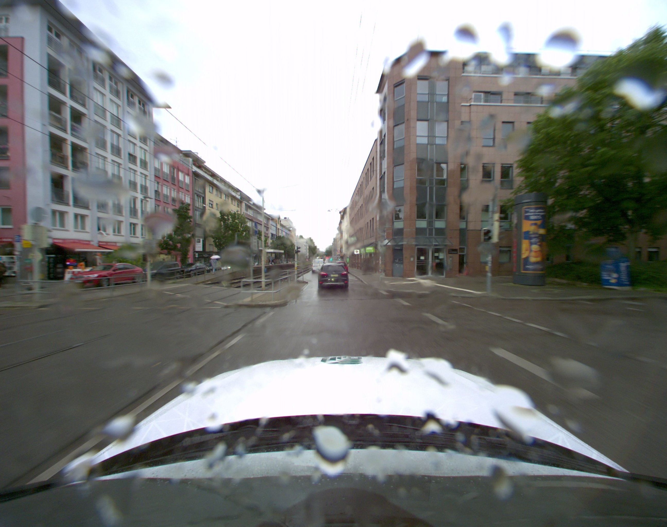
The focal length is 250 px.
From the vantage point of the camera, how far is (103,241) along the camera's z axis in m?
23.9

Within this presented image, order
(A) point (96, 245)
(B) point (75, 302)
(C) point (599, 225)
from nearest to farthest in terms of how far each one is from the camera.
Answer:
(B) point (75, 302)
(C) point (599, 225)
(A) point (96, 245)

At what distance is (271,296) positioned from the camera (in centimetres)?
1120

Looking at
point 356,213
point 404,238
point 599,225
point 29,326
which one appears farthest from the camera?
point 356,213

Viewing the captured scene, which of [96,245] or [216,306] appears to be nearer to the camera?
[216,306]

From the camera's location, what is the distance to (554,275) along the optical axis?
47.6 feet

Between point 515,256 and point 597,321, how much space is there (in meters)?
8.95

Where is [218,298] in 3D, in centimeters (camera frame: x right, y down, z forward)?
(-528, 161, 1103)

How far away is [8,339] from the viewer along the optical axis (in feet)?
17.4

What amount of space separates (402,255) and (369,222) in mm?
10620

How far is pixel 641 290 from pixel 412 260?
11.8 meters

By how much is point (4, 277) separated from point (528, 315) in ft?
92.7

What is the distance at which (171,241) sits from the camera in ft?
114

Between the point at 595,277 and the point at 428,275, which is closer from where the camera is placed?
the point at 595,277

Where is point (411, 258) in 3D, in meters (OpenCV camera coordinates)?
(5.82, -0.23, 19.84)

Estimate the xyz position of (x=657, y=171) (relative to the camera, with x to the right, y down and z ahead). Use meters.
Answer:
(16.03, -4.47, 12.51)

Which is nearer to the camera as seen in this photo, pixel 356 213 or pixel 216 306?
pixel 216 306

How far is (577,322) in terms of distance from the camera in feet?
18.7

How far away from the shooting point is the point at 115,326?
249 inches

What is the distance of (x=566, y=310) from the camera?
23.1 feet

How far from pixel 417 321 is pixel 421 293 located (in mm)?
5246

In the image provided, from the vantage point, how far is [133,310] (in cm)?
841

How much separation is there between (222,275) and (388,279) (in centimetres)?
1536
